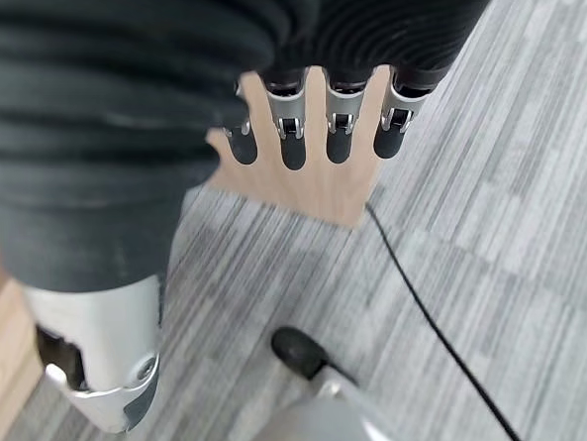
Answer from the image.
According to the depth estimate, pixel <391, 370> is 566mm from the camera.
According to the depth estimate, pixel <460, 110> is 701mm from the camera.
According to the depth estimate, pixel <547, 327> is 580mm from the camera.
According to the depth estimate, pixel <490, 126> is 690mm from the camera.
